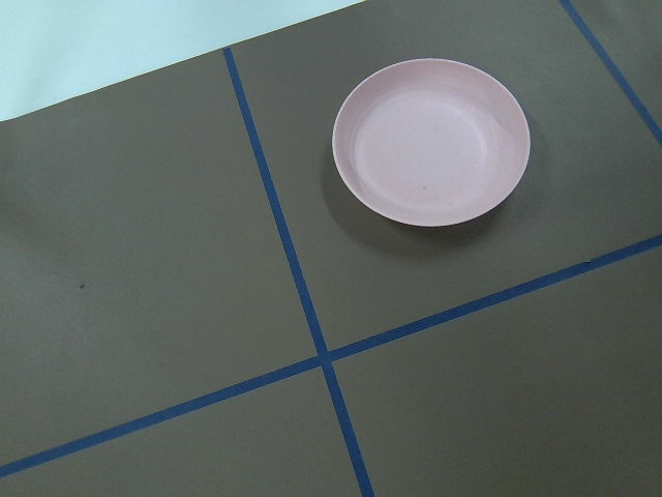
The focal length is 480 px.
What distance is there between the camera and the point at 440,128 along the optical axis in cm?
52.8

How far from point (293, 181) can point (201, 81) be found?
0.185 metres

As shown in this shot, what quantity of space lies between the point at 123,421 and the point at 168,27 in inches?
19.47

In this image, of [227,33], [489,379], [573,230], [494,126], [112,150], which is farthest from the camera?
[227,33]

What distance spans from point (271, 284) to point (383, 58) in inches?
11.89

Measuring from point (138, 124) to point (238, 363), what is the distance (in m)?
0.314

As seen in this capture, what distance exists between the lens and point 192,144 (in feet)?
1.824

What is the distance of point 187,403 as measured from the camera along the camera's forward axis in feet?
1.499

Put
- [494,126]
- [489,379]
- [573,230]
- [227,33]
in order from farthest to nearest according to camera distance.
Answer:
[227,33], [494,126], [573,230], [489,379]

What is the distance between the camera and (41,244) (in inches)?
20.82

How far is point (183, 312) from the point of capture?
488 millimetres

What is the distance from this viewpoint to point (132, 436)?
1.479 feet

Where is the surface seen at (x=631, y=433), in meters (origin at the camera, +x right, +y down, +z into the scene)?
(0.260, 0.158, 0.413)

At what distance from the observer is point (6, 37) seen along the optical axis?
65.9 centimetres

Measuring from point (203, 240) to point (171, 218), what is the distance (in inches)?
1.84

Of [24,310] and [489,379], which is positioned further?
[24,310]

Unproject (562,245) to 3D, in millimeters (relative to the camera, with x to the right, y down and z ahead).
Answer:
(229, -5, 475)

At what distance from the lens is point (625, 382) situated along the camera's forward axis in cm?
42.7

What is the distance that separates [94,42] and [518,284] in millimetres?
613

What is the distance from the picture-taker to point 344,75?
0.570 m

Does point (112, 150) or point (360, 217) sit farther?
point (112, 150)

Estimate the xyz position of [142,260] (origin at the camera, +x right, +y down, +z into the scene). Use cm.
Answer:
(-20.1, 1.1, 51.2)

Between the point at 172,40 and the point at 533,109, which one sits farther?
the point at 172,40
